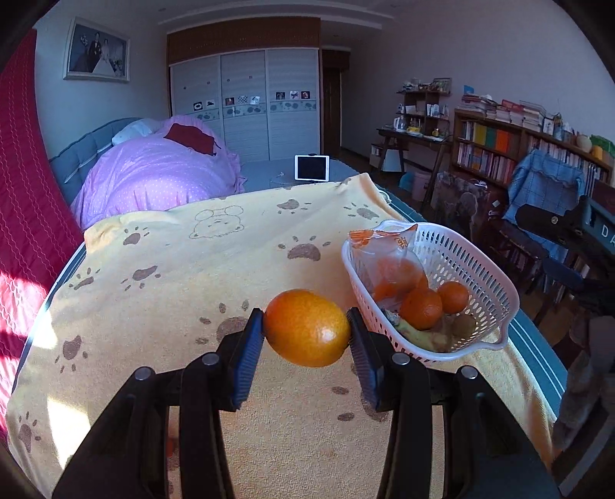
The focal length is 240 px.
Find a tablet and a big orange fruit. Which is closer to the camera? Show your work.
Tablet: at (312, 169), depth ≈ 145.8 cm
Big orange fruit: at (306, 328), depth ≈ 9.8 cm
Comparison: 9.8 < 145.8
Closer: big orange fruit
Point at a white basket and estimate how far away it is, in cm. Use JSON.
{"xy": [447, 255], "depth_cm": 26.1}
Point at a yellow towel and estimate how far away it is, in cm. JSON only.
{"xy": [161, 285], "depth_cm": 26.7}
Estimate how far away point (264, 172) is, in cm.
205.3
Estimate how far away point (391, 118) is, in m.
3.024
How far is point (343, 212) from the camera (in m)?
0.421
